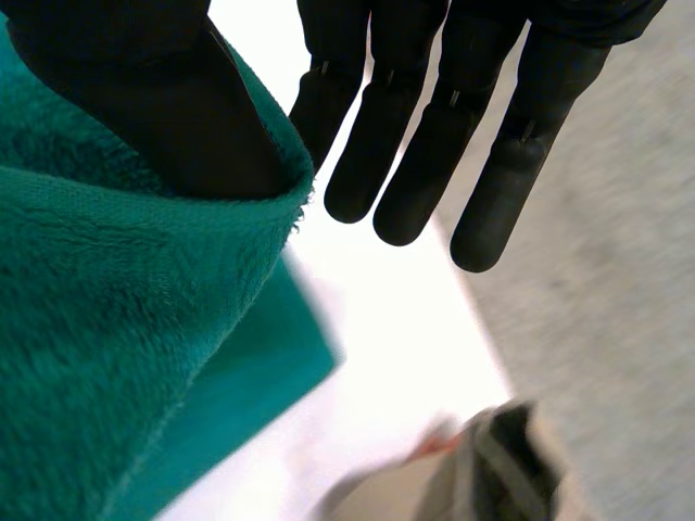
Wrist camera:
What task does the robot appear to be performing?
Handling a piece of cloth
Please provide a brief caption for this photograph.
Black robotic hand with green fabric
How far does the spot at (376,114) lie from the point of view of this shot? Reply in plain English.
Approximately 13.4 centimeters.
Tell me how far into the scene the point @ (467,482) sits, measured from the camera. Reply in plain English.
The depth is 20.2 centimeters.
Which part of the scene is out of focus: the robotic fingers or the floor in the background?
The floor in the background
